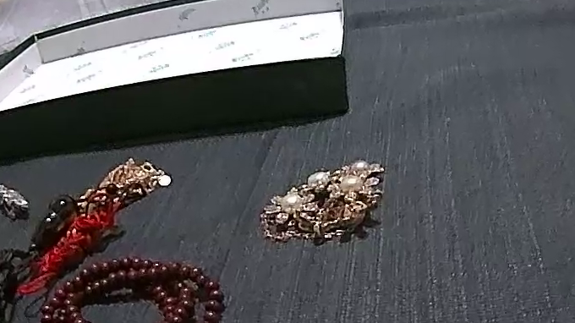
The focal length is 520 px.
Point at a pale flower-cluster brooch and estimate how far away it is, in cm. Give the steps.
Location: (330, 205)
Endpoints: (261, 224), (381, 191)
Apparent size = sqrt((381 - 261)^2 + (224 - 191)^2) = 124 px
True size ≈ 5.3 cm
Distance from the camera = focal length * true size / apparent size = 520 * 5.3 / 124 = 22.2 cm
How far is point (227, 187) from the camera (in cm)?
24.9
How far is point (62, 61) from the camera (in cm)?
46.7
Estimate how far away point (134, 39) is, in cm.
46.6
